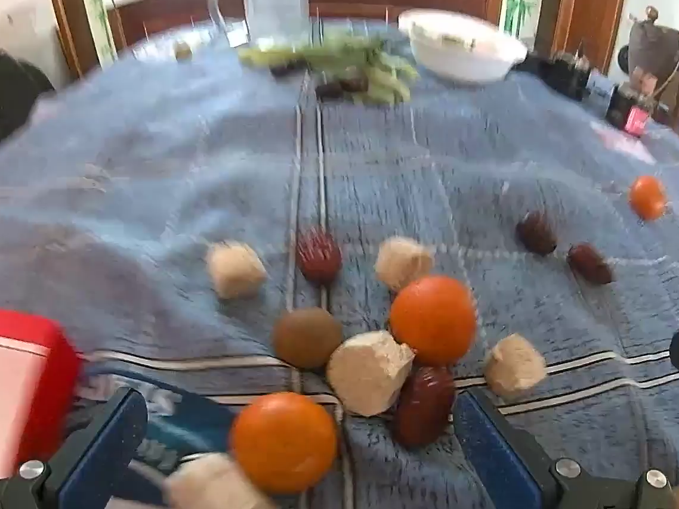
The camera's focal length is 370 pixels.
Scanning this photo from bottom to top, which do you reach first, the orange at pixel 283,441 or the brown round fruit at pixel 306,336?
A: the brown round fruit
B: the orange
B
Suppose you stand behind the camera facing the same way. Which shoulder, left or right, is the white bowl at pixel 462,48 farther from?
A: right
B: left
B
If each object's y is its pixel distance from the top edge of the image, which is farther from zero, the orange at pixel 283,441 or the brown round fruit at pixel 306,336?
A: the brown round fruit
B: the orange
B
